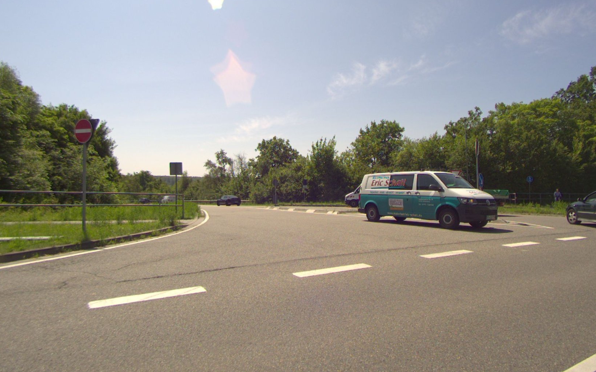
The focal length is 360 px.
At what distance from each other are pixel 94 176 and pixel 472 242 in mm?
29566

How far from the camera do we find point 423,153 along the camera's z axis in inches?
1536

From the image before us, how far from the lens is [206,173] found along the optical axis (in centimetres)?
6935

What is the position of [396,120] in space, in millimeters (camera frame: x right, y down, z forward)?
(12722, -8233, 46939)

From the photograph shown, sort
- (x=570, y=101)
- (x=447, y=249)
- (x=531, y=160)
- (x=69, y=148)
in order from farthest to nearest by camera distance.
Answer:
1. (x=570, y=101)
2. (x=531, y=160)
3. (x=69, y=148)
4. (x=447, y=249)

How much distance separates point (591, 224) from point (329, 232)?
10.1m

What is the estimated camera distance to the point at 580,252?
7855mm

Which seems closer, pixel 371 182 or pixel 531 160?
pixel 371 182

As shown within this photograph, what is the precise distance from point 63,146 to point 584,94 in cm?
5458

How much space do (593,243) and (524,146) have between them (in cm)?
3252

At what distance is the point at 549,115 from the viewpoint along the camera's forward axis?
131 feet

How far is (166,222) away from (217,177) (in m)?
57.9

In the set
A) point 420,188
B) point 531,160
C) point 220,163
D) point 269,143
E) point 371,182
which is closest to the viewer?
point 420,188

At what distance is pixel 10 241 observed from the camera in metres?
6.83

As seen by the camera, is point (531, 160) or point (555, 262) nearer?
point (555, 262)

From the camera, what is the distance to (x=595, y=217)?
13399 millimetres

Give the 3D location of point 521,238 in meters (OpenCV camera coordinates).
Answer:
(5.76, 1.29, 9.57)

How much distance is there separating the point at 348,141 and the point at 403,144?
718 centimetres

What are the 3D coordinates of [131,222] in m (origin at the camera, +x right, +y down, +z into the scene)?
(-5.02, 1.04, 10.64)

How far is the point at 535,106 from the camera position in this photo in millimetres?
39723

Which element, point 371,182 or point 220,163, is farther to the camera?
point 220,163

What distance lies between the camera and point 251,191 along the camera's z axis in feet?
163

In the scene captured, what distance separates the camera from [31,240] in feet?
23.5
